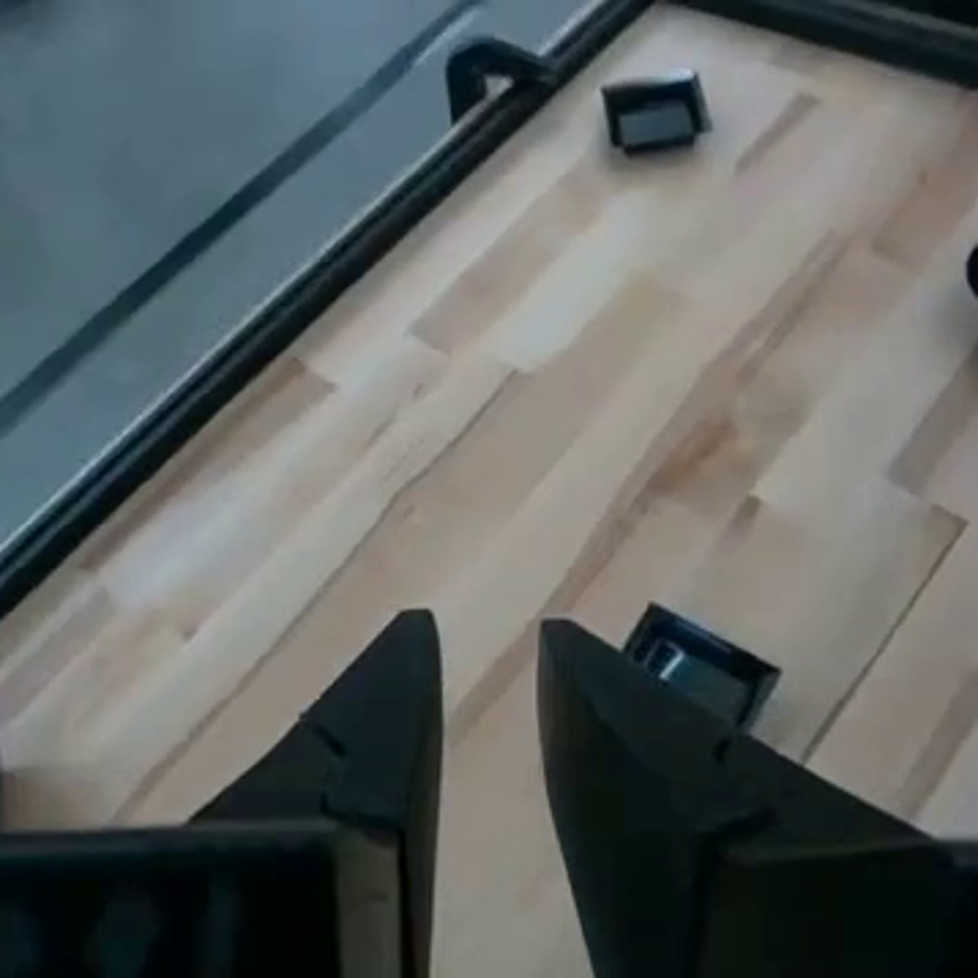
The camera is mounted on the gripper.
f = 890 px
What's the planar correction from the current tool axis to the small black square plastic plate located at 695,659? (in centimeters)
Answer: It's 11.3 cm to the right and 14.4 cm down in the gripper's frame.
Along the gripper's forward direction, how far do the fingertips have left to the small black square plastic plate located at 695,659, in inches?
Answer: 9.7 in.
